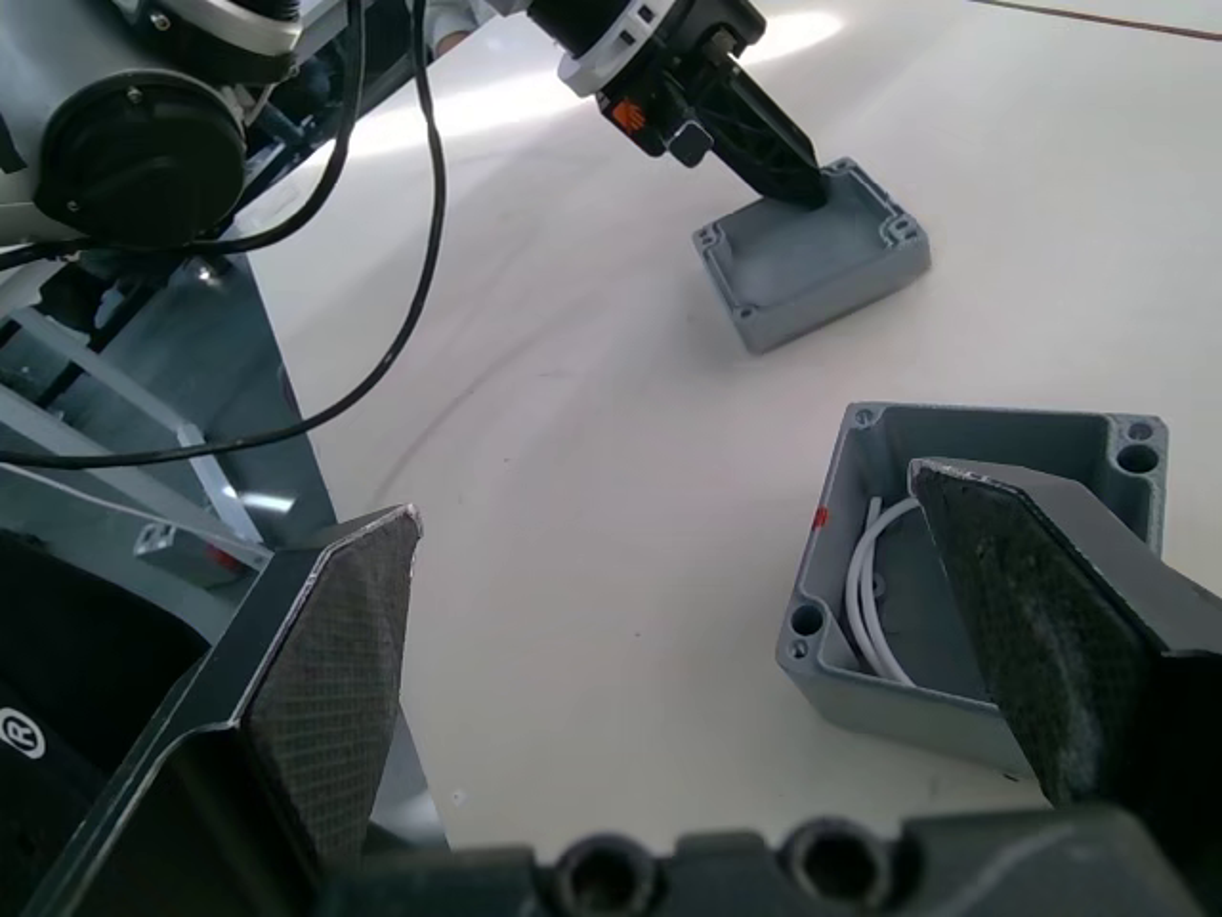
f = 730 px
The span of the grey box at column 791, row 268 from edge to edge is 7.6 cm.
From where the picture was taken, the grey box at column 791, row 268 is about 29.7 cm away.
